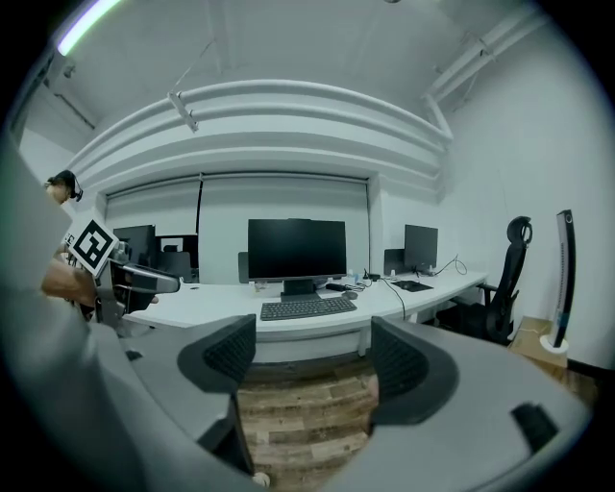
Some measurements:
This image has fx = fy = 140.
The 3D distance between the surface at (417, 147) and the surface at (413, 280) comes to 157.6 centimeters.
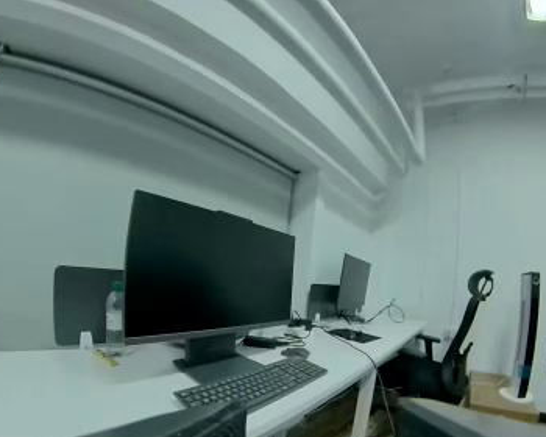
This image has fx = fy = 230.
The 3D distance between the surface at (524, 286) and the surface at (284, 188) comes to 178.4 centimeters.
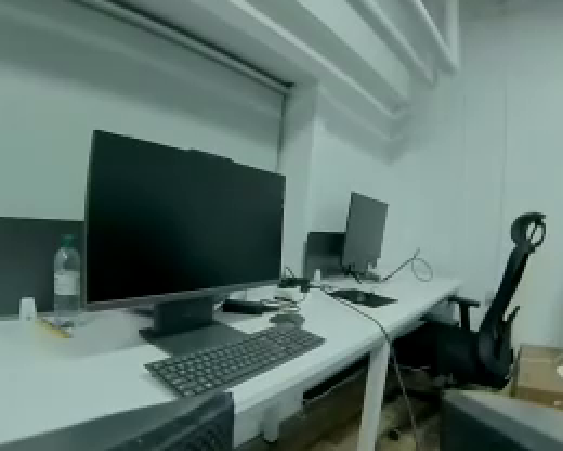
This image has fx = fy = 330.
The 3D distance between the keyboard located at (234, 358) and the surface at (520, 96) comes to 240.4 centimeters.
